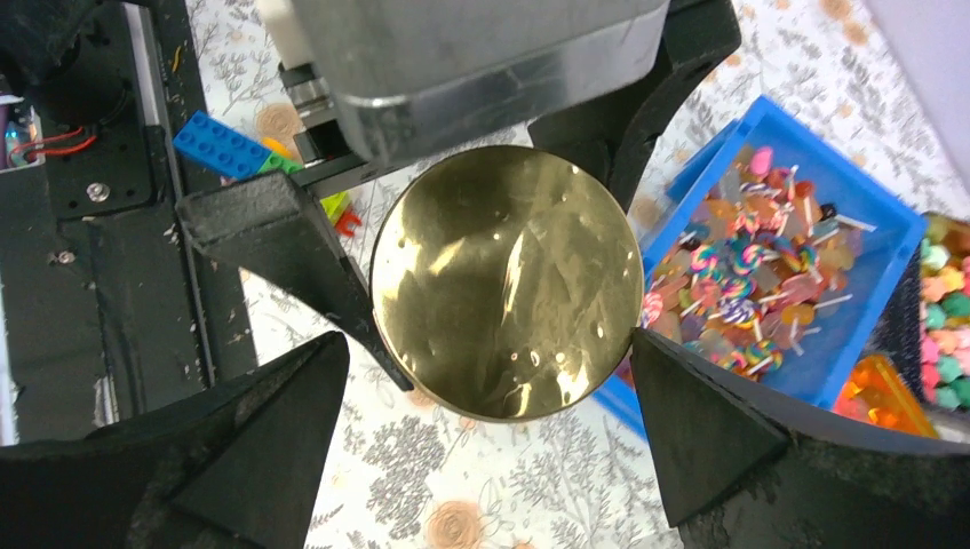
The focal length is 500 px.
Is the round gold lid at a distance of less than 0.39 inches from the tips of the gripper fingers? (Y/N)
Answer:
N
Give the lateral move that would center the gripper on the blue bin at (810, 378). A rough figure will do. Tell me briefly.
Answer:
About 8 inches to the right.
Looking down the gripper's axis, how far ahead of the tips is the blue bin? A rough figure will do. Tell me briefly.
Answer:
About 3 inches along the axis.
